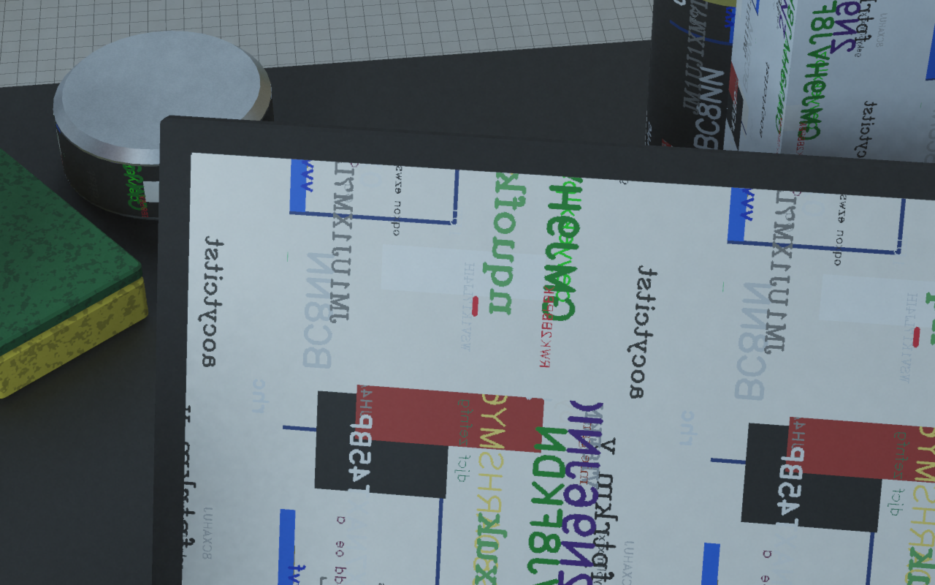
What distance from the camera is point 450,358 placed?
23.31 inches

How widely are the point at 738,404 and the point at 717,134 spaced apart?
0.668 feet

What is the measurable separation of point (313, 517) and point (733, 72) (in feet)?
0.689

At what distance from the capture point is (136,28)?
2113 millimetres

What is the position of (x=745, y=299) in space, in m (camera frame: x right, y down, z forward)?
(0.076, 0.002, 0.580)

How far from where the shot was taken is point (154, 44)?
85.2 centimetres

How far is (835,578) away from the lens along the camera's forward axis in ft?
1.948

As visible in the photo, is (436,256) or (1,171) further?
(1,171)

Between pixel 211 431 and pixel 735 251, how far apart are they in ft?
0.511

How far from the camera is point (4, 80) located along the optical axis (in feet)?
6.730

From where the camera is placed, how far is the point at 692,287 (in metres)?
0.581

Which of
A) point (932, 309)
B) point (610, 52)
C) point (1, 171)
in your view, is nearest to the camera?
point (932, 309)

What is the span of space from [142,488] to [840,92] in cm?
26.9

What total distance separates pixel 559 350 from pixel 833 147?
11.8 centimetres

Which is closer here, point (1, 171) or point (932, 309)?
point (932, 309)

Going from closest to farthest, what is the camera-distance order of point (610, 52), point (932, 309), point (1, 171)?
point (932, 309)
point (1, 171)
point (610, 52)

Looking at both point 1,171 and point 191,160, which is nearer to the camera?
point 191,160

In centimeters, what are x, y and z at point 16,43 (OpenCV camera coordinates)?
(-44.4, -24.5, 209.7)

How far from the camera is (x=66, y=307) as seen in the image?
2.464ft

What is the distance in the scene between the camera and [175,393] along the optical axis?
60.3cm

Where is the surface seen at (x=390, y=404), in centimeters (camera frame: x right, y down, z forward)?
(-2.2, 3.1, 59.7)

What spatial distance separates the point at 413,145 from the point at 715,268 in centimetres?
8.9

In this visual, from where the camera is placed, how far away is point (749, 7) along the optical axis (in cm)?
66.6
